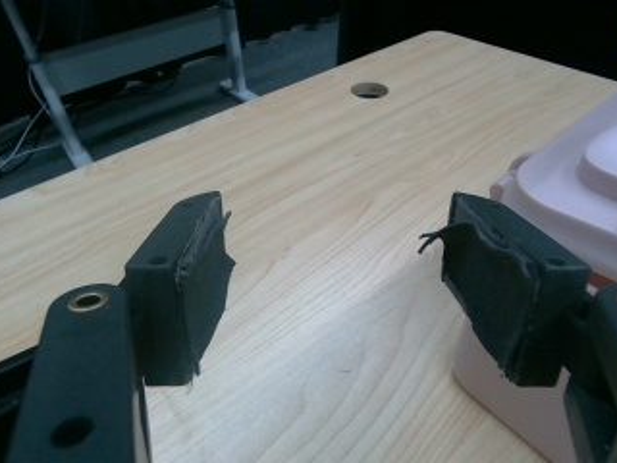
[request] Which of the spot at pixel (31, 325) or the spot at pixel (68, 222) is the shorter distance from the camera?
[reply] The spot at pixel (31, 325)
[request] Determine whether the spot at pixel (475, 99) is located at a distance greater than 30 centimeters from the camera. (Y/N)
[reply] Y
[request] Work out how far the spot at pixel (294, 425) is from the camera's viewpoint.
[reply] 24 centimeters
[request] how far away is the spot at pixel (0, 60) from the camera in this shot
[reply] 166 centimeters
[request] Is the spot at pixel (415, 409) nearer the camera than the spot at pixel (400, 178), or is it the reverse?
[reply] The spot at pixel (415, 409)
